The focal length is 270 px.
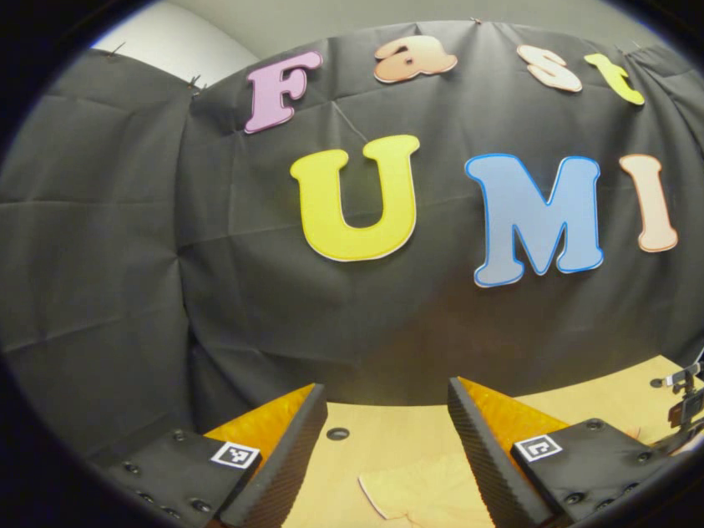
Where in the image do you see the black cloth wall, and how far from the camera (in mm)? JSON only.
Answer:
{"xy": [382, 316], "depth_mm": 591}

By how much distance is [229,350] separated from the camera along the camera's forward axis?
73.4 centimetres

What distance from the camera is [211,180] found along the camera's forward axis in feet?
2.388

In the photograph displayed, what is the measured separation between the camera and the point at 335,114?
1.933 feet

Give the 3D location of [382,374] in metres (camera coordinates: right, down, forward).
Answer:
(0.069, 0.312, 0.607)

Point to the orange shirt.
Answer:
(422, 500)

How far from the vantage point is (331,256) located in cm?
61.1

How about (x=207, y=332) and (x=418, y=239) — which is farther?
(x=207, y=332)

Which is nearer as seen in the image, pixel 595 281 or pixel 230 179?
pixel 595 281

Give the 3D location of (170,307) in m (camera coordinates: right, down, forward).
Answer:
(-0.624, 0.163, 0.751)

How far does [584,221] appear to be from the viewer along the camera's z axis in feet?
1.434

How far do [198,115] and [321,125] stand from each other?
0.580 m

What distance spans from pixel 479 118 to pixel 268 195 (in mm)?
577

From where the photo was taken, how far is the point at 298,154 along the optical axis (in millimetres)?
636

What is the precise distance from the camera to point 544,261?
1.584 feet

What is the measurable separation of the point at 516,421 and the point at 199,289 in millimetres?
875

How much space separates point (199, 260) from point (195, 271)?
0.141ft

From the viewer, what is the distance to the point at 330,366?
641 mm
